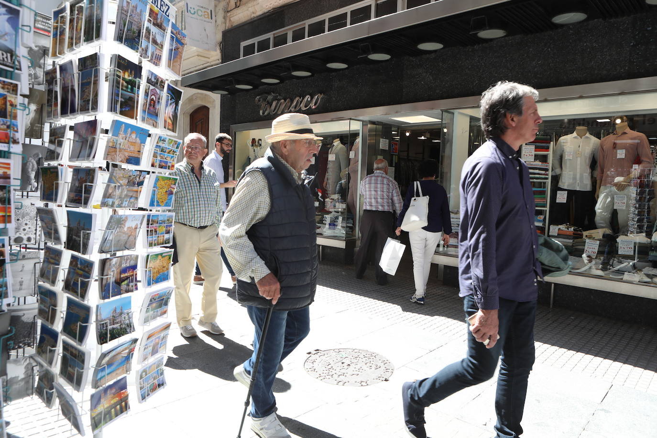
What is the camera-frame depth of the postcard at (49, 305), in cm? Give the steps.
Edge pixels: (49, 287), (49, 325)
Physical span across the line of sight ≈ 19.1 cm
Span in pixels = 325 − 287 = 38 px
Focal length ≈ 460 px
Depth = focal length × physical span / span in pixels = 460 × 19.1 / 38 = 231.2 cm
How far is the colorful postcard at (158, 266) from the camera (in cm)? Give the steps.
Edge pixels: (158, 252), (158, 283)
Physical span across the line of sight ≈ 17.4 cm
Span in pixels = 283 − 252 = 31 px
Depth = focal length × physical span / span in pixels = 460 × 17.4 / 31 = 258.2 cm
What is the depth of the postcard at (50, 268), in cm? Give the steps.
Edge pixels: (54, 247), (46, 283)
Physical span across the line of sight ≈ 18.1 cm
Span in pixels = √((54 − 46)² + (283 − 247)²) = 37 px
Depth = focal length × physical span / span in pixels = 460 × 18.1 / 37 = 225.0 cm
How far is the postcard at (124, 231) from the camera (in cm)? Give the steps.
Edge pixels: (98, 252), (144, 216)
Physical span across the line of sight ≈ 28.6 cm
Span in pixels = √((144 − 98)² + (252 − 216)²) = 58 px
Depth = focal length × physical span / span in pixels = 460 × 28.6 / 58 = 226.8 cm
